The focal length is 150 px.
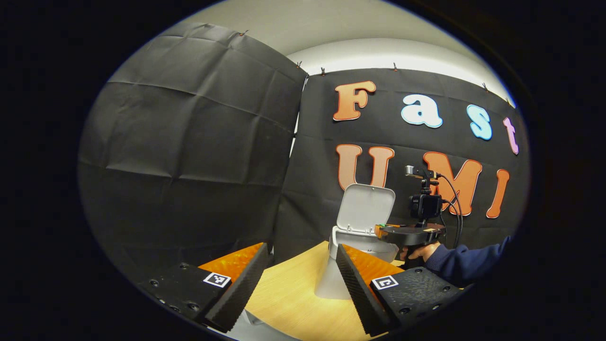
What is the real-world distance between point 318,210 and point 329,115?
74.5cm

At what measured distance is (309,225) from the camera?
3.203 ft

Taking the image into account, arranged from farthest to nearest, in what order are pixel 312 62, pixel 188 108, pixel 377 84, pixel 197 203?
pixel 312 62, pixel 377 84, pixel 197 203, pixel 188 108

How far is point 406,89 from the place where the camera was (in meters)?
0.658

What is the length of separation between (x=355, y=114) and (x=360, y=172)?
0.428 meters

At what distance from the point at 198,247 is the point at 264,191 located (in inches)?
21.13

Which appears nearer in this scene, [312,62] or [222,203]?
[222,203]

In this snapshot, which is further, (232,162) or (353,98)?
(353,98)

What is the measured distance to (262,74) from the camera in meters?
0.716

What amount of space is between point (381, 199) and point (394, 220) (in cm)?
30.4

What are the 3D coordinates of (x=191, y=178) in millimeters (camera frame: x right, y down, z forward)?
(-464, 28, 506)

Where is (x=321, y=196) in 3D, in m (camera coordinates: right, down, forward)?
(0.116, 0.167, 0.934)

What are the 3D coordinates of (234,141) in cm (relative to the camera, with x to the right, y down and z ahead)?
(-33.2, -17.0, 66.6)

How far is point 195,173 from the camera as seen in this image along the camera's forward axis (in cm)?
51.9

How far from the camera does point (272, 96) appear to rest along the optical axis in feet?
2.715

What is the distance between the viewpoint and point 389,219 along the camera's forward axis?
2.298ft

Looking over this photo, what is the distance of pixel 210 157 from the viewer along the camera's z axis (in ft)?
1.875

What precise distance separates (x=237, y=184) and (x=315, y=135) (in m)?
0.618

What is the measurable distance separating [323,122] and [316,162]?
1.080 ft

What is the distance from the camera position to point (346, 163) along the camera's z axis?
0.880 metres

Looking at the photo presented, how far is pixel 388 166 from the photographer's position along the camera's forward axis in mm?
717

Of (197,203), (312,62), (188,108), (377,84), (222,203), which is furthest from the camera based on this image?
(312,62)

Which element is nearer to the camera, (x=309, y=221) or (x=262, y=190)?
(x=262, y=190)
